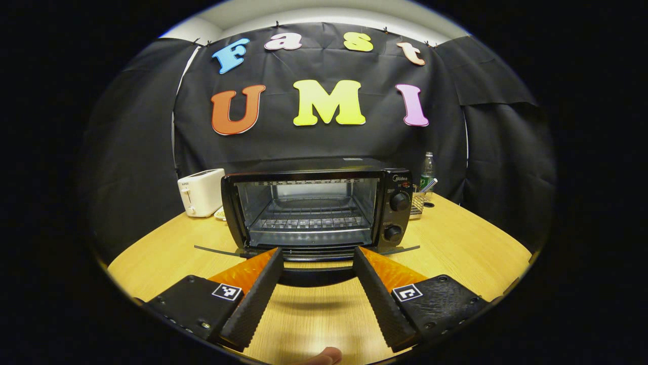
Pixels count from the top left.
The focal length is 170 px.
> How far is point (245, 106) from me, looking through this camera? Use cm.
62.3 cm
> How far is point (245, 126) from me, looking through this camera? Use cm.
64.8 cm
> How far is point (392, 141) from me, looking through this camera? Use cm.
68.9 cm
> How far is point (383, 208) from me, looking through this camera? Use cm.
25.2 cm
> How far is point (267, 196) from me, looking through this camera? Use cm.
41.6 cm
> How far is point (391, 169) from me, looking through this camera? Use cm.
24.2 cm
